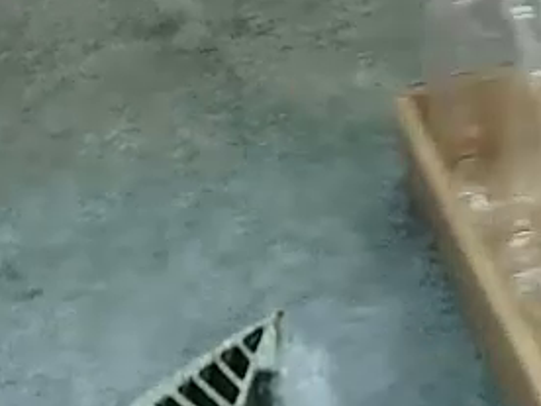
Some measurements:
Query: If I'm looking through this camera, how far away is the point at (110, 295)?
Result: 319mm.
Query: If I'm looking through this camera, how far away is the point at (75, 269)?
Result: 329mm.
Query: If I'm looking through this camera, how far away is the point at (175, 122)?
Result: 378mm.
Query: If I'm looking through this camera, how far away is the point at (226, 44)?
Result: 410mm.
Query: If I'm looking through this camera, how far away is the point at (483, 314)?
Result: 263mm.
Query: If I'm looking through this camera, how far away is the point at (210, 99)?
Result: 386mm.
